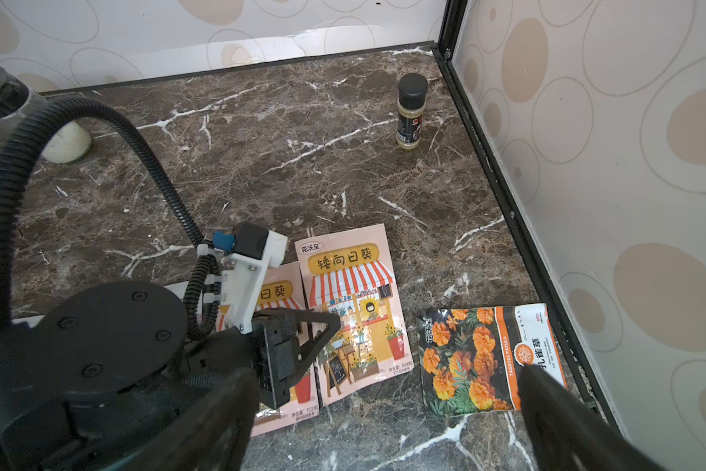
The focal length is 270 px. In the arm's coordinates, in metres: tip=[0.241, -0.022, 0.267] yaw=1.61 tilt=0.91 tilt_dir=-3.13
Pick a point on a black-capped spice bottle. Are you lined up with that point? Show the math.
Black-capped spice bottle: pixel (414, 85)
Going straight down, the gripper lands at: (381, 370)
Offset right in the picture ≈ 0.038 m
Offset up in the picture ≈ 0.320 m
Picture right, in the arm's axes = (cos(yaw), sin(yaw)) = (cos(1.61), sin(1.61)) = (-0.039, 0.999)
Picture up, in the arm's axes = (-sin(yaw), cos(yaw)) = (-0.999, -0.039)
Move = offset right * picture right + offset up * picture up = 0.038 * (-0.039, 0.999) + 0.320 * (-0.999, -0.039) = (-0.321, 0.025) m
New position = tip + move = (0.241, -0.022) + (-0.321, 0.025) = (-0.080, 0.003) m
Length of the move = sqrt((-0.321)^2 + 0.025^2) = 0.322 m
Lined up (within 0.02 m)? 0.322 >= 0.02, so no
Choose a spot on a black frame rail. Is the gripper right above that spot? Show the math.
Black frame rail: pixel (562, 326)
Going straight down, the gripper lands at: (381, 370)
Offset right in the picture ≈ 0.271 m
Offset up in the picture ≈ 0.056 m
Picture right, in the arm's axes = (cos(yaw), sin(yaw)) = (cos(1.61), sin(1.61)) = (-0.039, 0.999)
Picture up, in the arm's axes = (-sin(yaw), cos(yaw)) = (-0.999, -0.039)
Move = offset right * picture right + offset up * picture up = 0.271 * (-0.039, 0.999) + 0.056 * (-0.999, -0.039) = (-0.067, 0.269) m
New position = tip + move = (0.241, -0.022) + (-0.067, 0.269) = (0.174, 0.247) m
Length of the move = sqrt((-0.067)^2 + 0.269^2) = 0.277 m
Lined up (within 0.02 m)? 0.277 >= 0.02, so no
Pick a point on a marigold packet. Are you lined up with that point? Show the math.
Marigold packet: pixel (479, 345)
Going straight down, the gripper lands at: (381, 370)
Offset right in the picture ≈ 0.122 m
Offset up in the picture ≈ 0.027 m
Picture right, in the arm's axes = (cos(yaw), sin(yaw)) = (cos(1.61), sin(1.61)) = (-0.039, 0.999)
Picture up, in the arm's axes = (-sin(yaw), cos(yaw)) = (-0.999, -0.039)
Move = offset right * picture right + offset up * picture up = 0.122 * (-0.039, 0.999) + 0.027 * (-0.999, -0.039) = (-0.032, 0.121) m
New position = tip + move = (0.241, -0.022) + (-0.032, 0.121) = (0.209, 0.099) m
Length of the move = sqrt((-0.032)^2 + 0.121^2) = 0.125 m
Lined up (within 0.02 m)? 0.125 >= 0.02, so no
